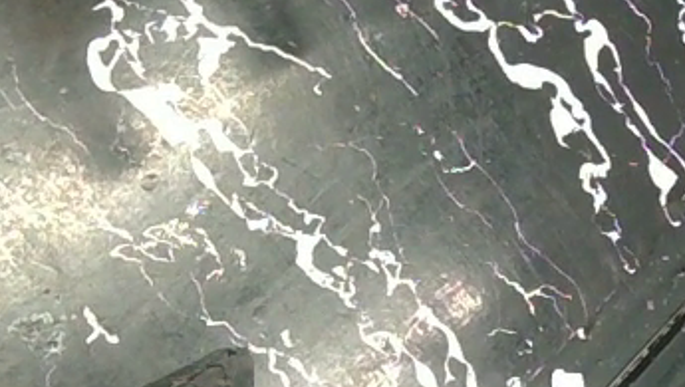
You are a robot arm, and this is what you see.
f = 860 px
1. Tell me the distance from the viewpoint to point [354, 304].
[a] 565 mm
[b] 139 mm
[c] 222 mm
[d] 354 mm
[d] 354 mm
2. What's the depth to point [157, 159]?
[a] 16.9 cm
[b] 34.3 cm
[b] 34.3 cm
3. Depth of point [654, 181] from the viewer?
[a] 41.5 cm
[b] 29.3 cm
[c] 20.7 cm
[a] 41.5 cm
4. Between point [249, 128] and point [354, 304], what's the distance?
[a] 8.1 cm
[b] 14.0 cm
[a] 8.1 cm
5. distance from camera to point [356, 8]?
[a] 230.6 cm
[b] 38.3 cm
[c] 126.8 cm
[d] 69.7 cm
[b] 38.3 cm
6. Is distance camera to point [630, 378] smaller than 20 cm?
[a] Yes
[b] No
[b] No
